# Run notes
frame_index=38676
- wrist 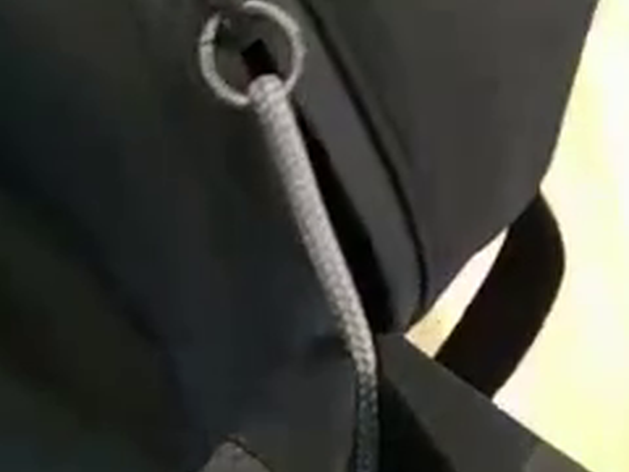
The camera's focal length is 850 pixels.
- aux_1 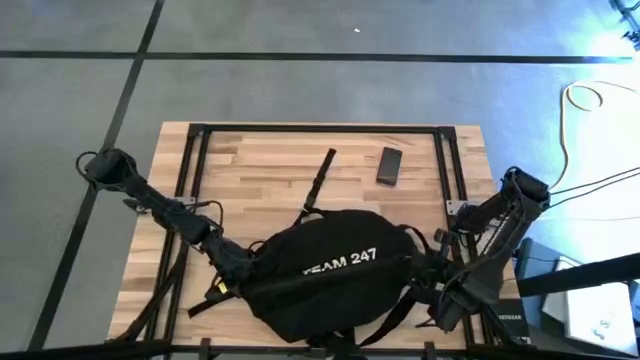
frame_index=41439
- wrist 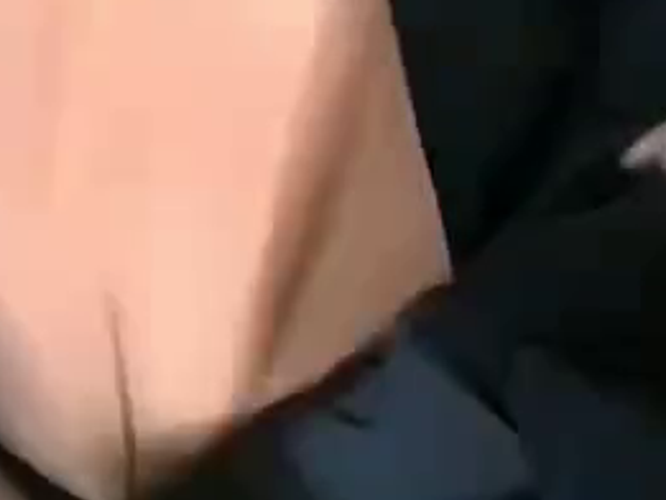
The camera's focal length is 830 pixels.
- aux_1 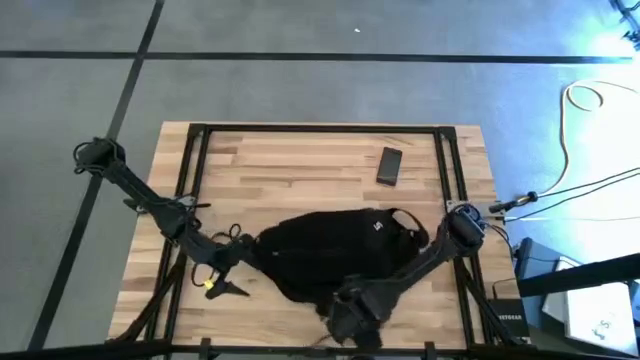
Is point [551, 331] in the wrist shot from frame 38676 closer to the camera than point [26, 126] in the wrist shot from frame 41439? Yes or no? no
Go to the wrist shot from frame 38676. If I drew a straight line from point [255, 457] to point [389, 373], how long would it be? 2.5 cm
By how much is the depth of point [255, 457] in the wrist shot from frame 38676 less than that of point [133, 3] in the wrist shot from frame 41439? 6.9 cm
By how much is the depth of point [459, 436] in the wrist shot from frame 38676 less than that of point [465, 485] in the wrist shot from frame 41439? 6.7 cm
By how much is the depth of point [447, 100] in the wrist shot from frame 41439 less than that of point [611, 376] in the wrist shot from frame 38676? 17.4 cm
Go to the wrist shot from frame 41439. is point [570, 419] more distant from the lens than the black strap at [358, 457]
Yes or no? no
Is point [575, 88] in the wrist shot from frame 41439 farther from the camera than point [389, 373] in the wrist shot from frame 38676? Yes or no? yes
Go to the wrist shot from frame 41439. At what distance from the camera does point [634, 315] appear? 13.5 cm
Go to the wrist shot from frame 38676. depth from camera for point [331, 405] 8.3 cm
